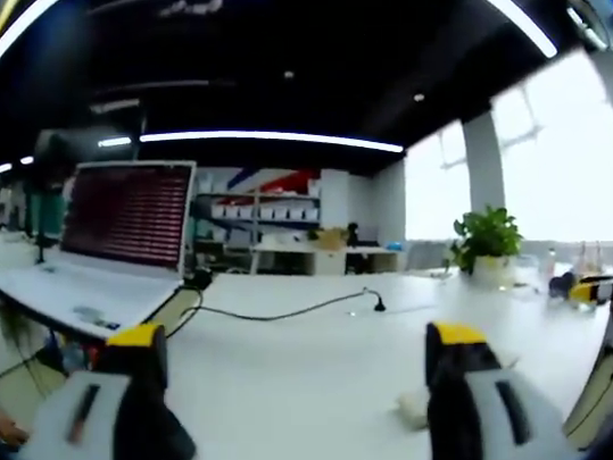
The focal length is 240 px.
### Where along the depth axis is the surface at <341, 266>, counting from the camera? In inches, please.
120.1in.

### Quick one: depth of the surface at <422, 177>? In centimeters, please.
379.2cm.

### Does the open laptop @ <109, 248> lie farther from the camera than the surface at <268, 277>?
No.

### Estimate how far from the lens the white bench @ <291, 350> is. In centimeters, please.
40.7cm.

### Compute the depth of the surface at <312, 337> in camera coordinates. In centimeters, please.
47.1cm.

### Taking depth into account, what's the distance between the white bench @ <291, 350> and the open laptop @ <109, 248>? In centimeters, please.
41.6cm.

